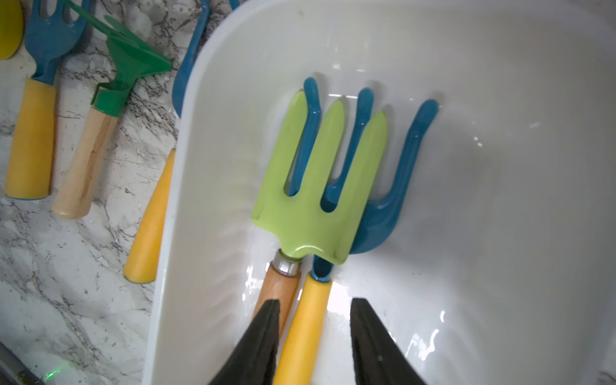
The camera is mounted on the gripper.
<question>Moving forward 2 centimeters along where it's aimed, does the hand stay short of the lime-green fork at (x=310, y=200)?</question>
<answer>yes</answer>
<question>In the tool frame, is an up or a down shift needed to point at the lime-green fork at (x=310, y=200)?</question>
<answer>up</answer>
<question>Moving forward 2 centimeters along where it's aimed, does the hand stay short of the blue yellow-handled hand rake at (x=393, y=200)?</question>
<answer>yes</answer>
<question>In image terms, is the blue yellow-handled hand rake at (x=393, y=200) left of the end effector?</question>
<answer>no</answer>
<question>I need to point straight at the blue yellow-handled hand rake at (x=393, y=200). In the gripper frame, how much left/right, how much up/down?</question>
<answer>right: 4.9 centimeters, then up: 2.6 centimeters</answer>
